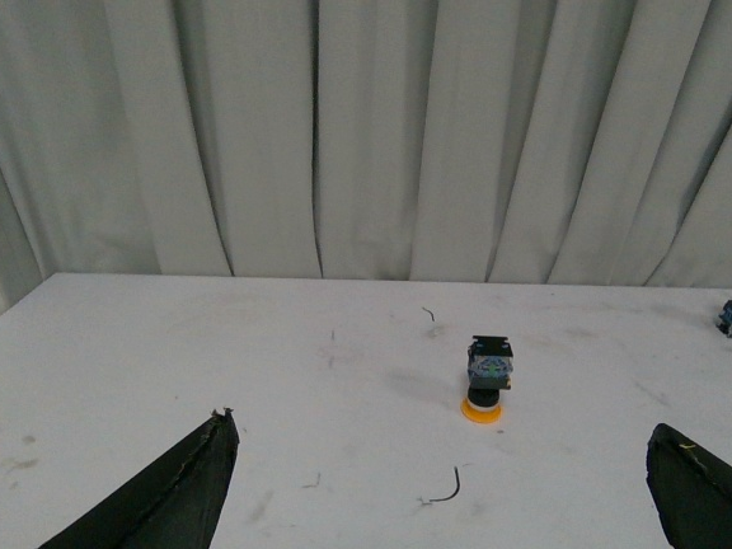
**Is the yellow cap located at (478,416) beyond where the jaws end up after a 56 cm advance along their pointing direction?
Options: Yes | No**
No

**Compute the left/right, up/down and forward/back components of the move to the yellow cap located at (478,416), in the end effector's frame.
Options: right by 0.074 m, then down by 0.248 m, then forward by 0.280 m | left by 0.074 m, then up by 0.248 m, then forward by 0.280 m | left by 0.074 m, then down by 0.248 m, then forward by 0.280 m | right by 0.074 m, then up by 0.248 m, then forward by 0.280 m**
right by 0.074 m, then down by 0.248 m, then forward by 0.280 m

